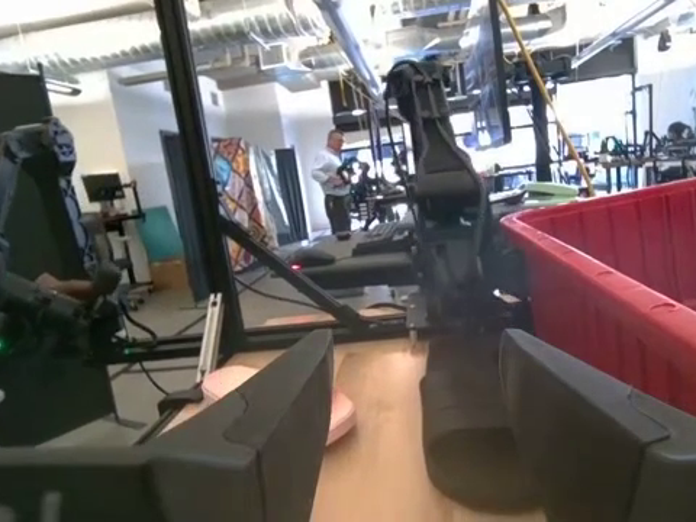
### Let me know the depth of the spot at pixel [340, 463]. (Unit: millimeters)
457 millimeters

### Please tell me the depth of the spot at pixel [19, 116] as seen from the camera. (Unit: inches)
93.6 inches

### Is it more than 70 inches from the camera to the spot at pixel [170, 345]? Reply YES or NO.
NO

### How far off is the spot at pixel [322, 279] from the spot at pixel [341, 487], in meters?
0.719 meters

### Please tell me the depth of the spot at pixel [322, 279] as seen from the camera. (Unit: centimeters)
112.1 centimeters

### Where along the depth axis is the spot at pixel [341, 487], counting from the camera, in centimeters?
42.2 centimeters

